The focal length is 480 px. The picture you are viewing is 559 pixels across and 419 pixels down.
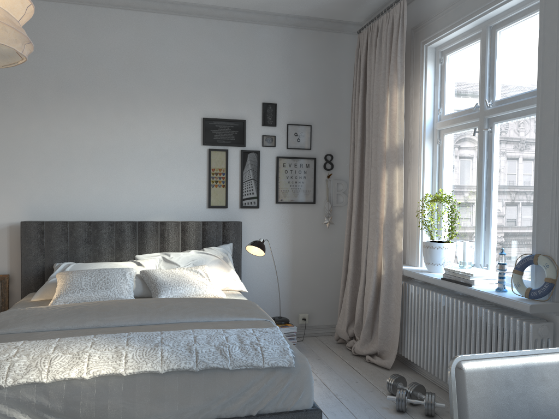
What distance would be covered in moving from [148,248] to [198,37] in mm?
1802

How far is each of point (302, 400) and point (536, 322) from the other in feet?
3.95

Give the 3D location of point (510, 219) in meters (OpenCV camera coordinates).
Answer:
(1.36, 0.01, 2.84)

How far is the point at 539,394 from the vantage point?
1.40m

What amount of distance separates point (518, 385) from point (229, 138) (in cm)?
320

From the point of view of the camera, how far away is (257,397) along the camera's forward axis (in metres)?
2.04

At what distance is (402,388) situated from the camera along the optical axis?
2860 millimetres

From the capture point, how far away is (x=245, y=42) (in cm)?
416

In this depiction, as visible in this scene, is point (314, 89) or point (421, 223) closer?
point (421, 223)

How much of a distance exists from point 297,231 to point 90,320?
2.17 metres

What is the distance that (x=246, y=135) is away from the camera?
419 centimetres

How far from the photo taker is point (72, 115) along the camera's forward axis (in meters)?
3.83

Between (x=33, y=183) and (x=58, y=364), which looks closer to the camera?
(x=58, y=364)

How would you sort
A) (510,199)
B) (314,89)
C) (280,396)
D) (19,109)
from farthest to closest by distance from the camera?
1. (314,89)
2. (19,109)
3. (510,199)
4. (280,396)

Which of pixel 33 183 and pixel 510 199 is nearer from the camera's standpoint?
pixel 510 199

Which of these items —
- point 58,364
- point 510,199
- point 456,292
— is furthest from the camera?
point 456,292

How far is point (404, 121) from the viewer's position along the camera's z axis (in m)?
3.78

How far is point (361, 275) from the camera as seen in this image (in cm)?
384

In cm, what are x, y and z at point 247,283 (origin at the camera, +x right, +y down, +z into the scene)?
(-28, 58, 424)

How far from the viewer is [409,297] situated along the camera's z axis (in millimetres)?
3423

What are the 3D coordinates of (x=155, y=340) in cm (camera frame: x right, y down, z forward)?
(-54, 53, 212)

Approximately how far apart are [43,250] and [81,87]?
1.31m

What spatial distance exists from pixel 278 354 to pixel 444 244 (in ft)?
5.30
